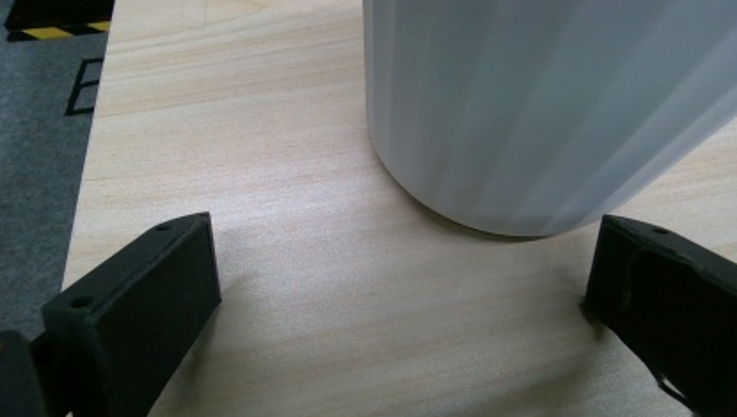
Can you tell me which is farther away, the surface at (x=734, y=160) or the surface at (x=32, y=201)?

surface at (x=32, y=201)

Is the camera more than 200 centimeters away from the surface at (x=61, y=61)?

Nope.

Between the surface at (x=578, y=132) and the surface at (x=451, y=325), which is at greater depth?

surface at (x=451, y=325)

depth of the surface at (x=423, y=196)
Measure in cm. Just the number.

10.0

Find the distance between the surface at (x=299, y=320) and the camera. Measure in cm. Just the number.

9.7

